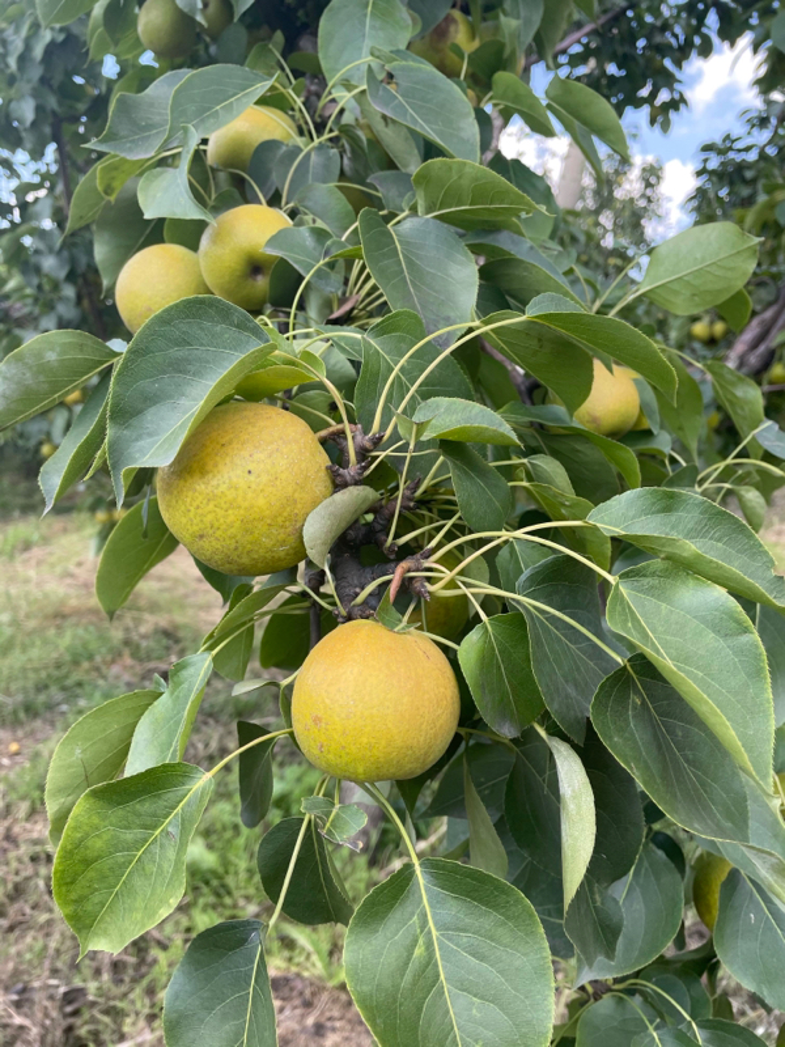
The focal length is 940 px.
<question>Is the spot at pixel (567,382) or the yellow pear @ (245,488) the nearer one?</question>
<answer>The yellow pear @ (245,488), it seems.</answer>
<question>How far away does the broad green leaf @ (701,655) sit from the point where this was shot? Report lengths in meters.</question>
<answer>About 0.372m from the camera.</answer>
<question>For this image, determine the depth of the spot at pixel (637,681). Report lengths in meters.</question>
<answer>It's roughly 0.416m from the lens.</answer>
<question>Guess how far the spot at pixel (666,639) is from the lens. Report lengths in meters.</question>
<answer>I'd say 0.378m.</answer>
